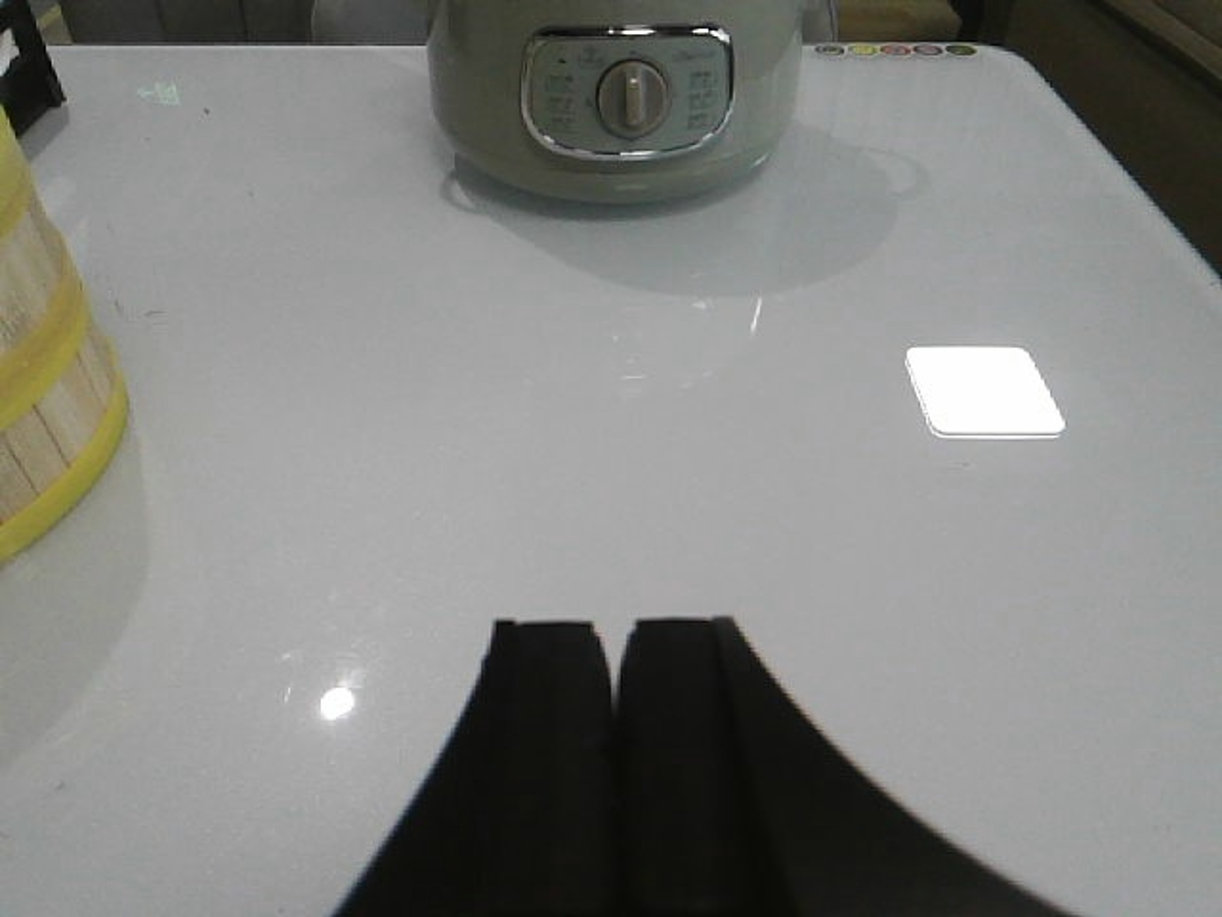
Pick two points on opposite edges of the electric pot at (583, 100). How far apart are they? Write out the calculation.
True span ~ 22.7 cm
Opposite edges: (434, 101), (793, 101)
Span in pixels = 793 - 434 = 359 px
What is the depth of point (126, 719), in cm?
33.9
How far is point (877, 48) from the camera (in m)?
0.819
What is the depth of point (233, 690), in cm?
34.8
